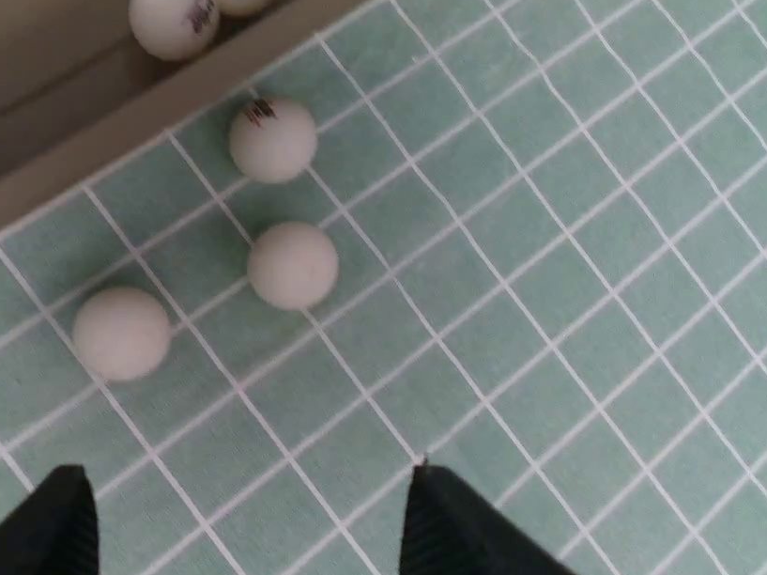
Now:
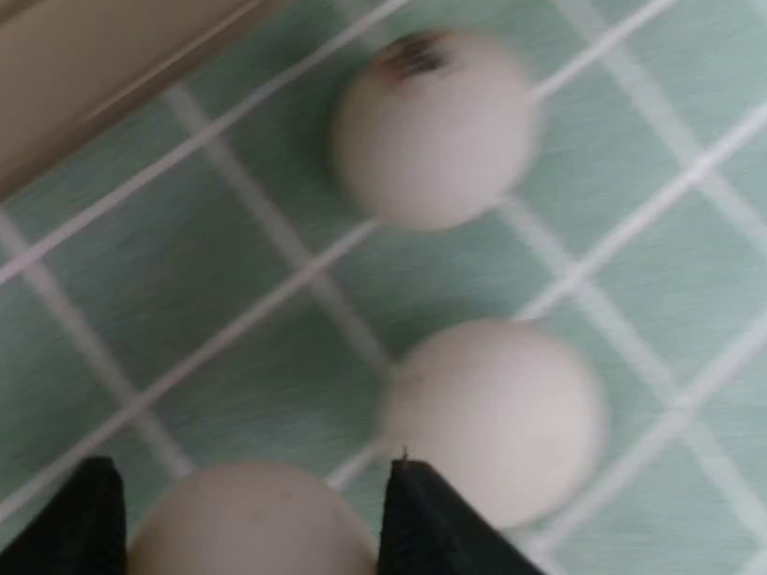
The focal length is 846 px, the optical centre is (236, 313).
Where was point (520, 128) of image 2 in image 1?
[308, 139]
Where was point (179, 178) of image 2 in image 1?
[158, 151]
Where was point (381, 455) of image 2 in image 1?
[247, 282]
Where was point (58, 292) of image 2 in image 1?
[101, 200]
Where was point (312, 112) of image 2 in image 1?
[222, 123]
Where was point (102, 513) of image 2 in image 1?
on the gripper
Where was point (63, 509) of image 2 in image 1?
on the gripper
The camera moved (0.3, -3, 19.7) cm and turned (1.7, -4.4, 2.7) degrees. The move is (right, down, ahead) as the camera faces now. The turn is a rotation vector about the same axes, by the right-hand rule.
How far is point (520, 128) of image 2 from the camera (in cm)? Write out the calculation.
Same point in image 1: (308, 139)
Lens distortion: small
With the camera's turn undone = (308, 139) rotated by (-1.7, 4.4, -2.7) degrees = (366, 159)
Disparity in x = 366 - 520 = -154 px
Pixels from centre = 366 - 236 = 130 px
Depth = (focal length · move right - pixels from centre · move ahead) / disparity = (846 · 0.3 - 130 · 19.7) / (-154) = (253.8 - 2561) / (-154) = -2307.2 / (-154) = 15.0 cm
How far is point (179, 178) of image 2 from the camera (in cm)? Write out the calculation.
Same point in image 1: (158, 151)
Lens distortion: small
With the camera's turn undone = (158, 151) rotated by (-1.7, 4.4, -2.7) degrees = (217, 180)
Disparity in x = 217 - 179 = 38 px
Pixels from centre = 217 - 236 = -19 px
Depth = (focal length · move right - pixels from centre · move ahead) / disparity = (846 · 0.3 - (-19) · 19.7) / 38 = (253.8 - (-374.3)) / 38 = 628.1 / 38 = 16.5 cm
